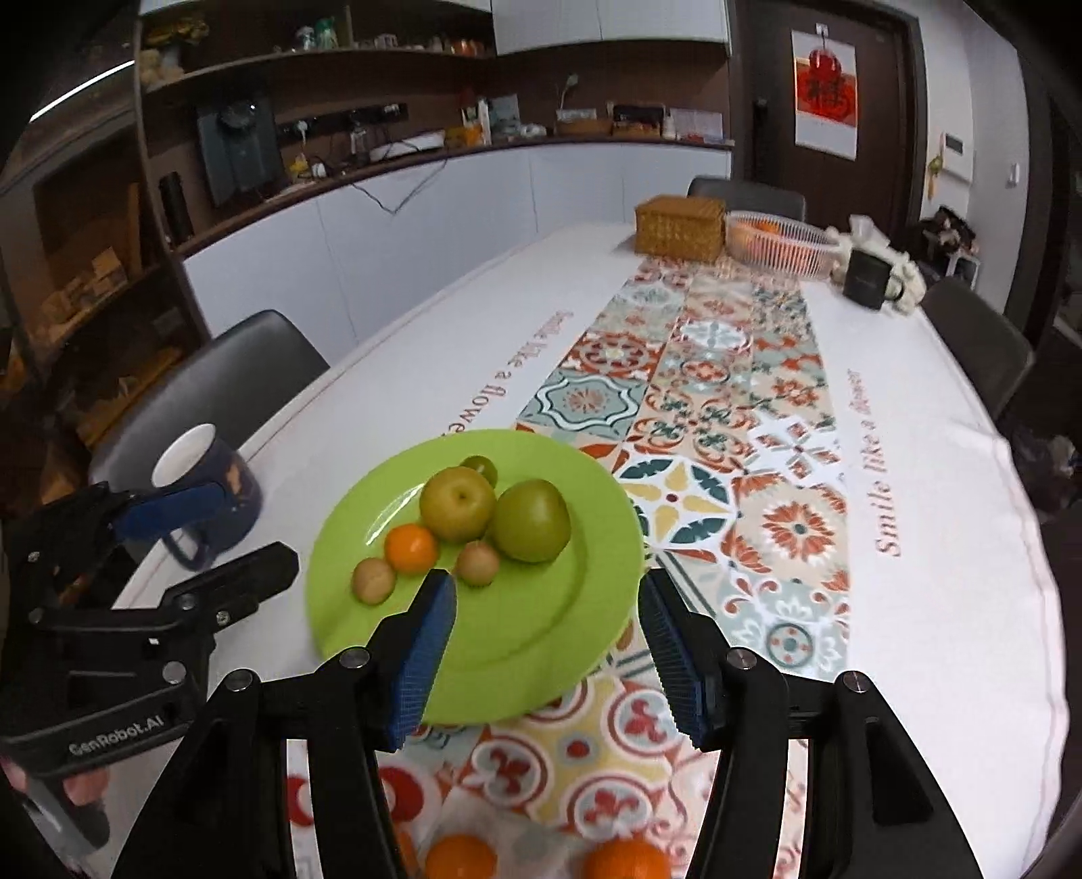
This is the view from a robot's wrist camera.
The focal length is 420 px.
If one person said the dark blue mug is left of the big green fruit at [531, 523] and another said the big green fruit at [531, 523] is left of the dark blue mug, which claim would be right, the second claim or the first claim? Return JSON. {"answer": "the first claim"}
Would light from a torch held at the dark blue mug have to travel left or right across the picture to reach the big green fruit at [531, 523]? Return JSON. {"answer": "right"}
